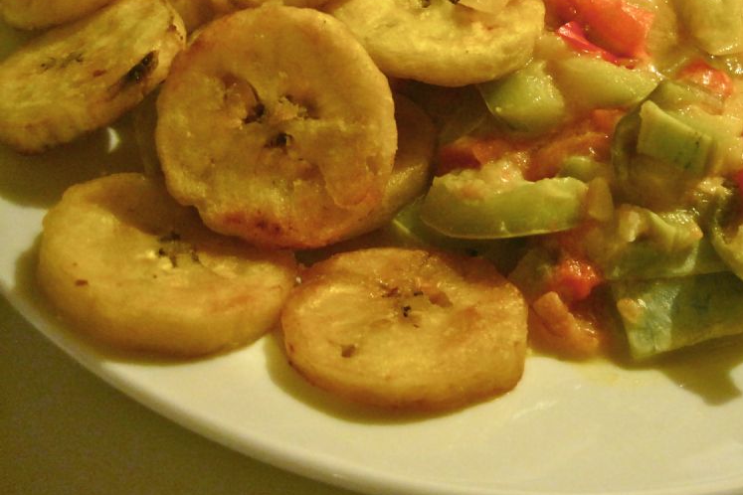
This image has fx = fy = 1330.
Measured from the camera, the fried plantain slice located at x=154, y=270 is 9.2 inches away.
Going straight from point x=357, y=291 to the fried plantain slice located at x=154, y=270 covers 1.4 inches.
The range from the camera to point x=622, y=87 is 10.8 inches.
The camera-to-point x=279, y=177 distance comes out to 9.6 inches.
